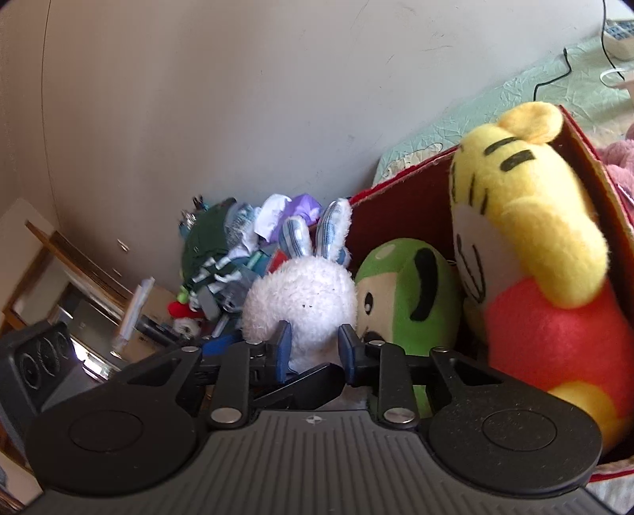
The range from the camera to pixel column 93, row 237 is 1537 millimetres.
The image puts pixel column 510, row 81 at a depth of 385 millimetres.
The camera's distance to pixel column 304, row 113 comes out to 606 millimetres.
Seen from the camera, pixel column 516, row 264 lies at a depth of 90 millimetres.
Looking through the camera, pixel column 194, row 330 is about 909 millimetres away.
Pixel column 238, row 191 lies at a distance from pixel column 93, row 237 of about 1400 millimetres.
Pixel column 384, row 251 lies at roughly 183 millimetres from the camera.
